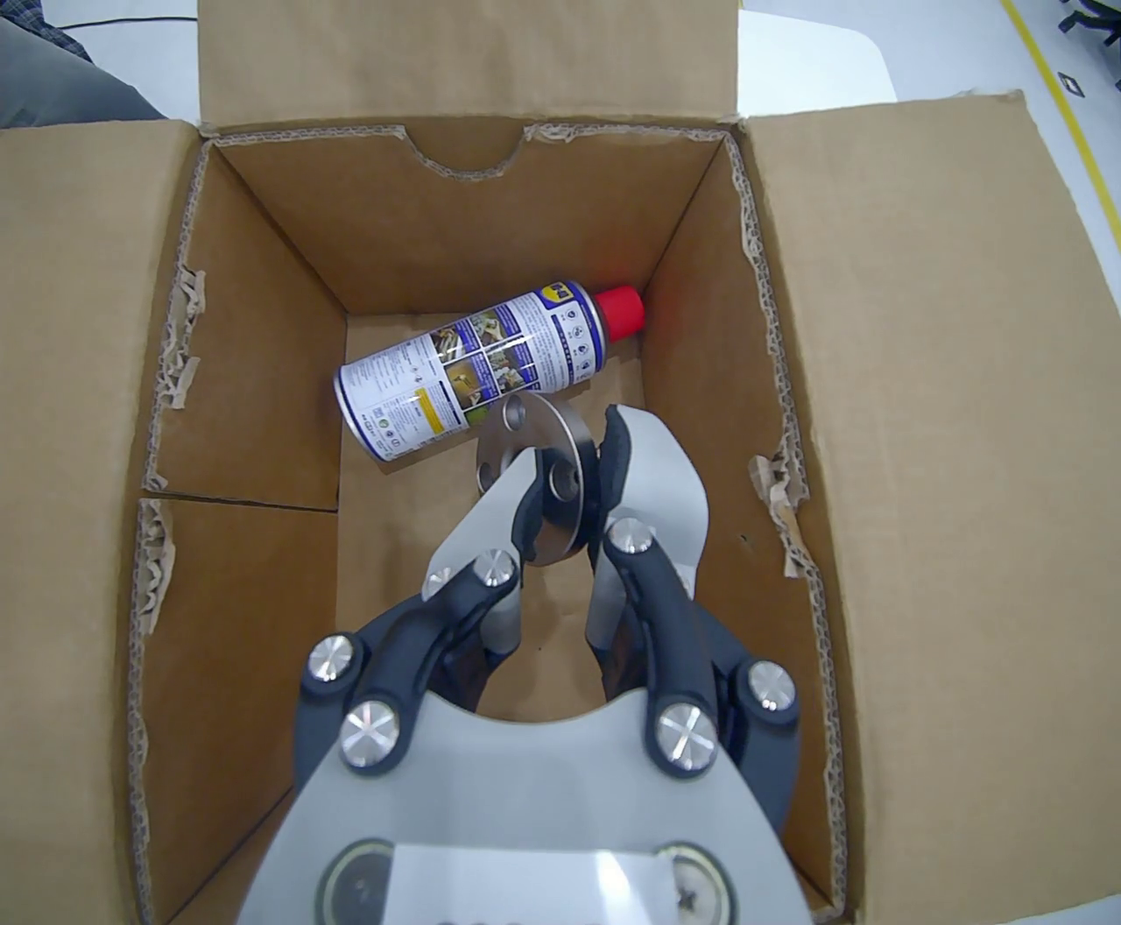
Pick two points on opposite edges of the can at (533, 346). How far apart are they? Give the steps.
Physical size ≈ 19.5 cm
Edges: (346, 421), (641, 303)
Size in the image = √((641 − 346)² + (421 − 303)²) = 318 px
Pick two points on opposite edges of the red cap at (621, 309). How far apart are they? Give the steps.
Physical size ≈ 3.2 cm
Edges: (614, 288), (630, 335)
Size in the image = √((630 − 614)² + (335 − 288)²) = 50 px
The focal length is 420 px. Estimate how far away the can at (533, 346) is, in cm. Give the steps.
Distance = focal length × physical size ÷ size in the image = 420 × 19.5 ÷ 318 = 25.8 cm
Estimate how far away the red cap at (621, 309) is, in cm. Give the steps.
Distance = focal length × physical size ÷ size in the image = 420 × 3.2 ÷ 50 = 26.9 cm
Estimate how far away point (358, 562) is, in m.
0.282
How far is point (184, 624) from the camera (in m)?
0.150
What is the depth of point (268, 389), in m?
0.210
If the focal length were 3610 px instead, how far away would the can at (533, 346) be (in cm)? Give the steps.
Distance = focal length × physical size ÷ size in the image = 3610 × 19.5 ÷ 318 = 221.4 cm
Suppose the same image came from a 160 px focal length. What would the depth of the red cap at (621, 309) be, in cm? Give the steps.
Distance = focal length × physical size ÷ size in the image = 160 × 3.2 ÷ 50 = 10.2 cm
